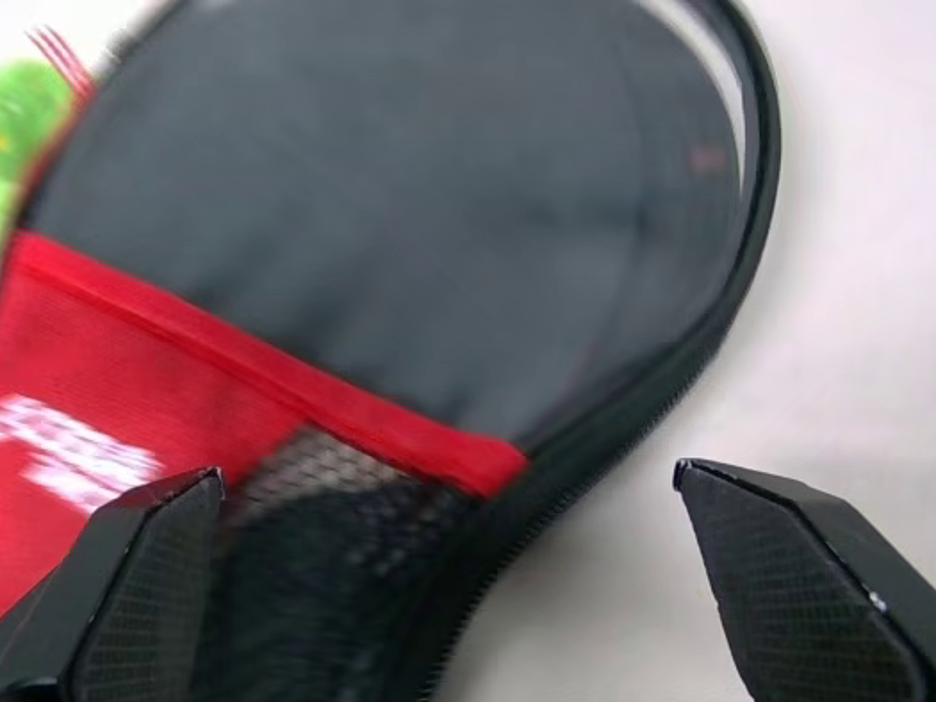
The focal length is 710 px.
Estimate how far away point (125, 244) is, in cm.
18.3
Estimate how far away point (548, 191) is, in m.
0.170
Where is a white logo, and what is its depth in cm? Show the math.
Pixel: (81, 464)
Edge pixels: (45, 488), (76, 420)
Size in the image = √((76 − 45)² + (488 − 420)²) = 75 px
Real size ≈ 1.6 cm
Distance from the camera = focal length × real size / size in the image = 710 × 1.6 / 75 = 15.1 cm
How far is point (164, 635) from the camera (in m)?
0.079
